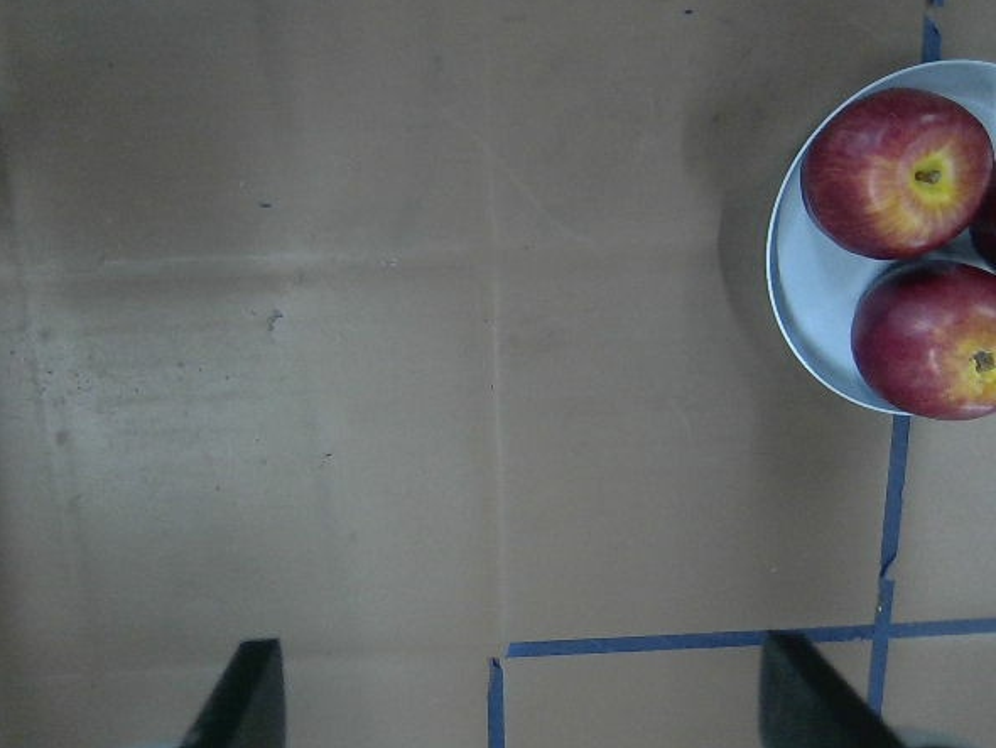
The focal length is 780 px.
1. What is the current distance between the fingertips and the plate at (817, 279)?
333 millimeters
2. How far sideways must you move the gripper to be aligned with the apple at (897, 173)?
Right 180 millimeters
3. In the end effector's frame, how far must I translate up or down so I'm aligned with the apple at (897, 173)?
Up 127 millimeters
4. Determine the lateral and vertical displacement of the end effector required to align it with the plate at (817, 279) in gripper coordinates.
Right 177 millimeters / up 81 millimeters
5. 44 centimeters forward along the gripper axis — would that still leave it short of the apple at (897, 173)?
No
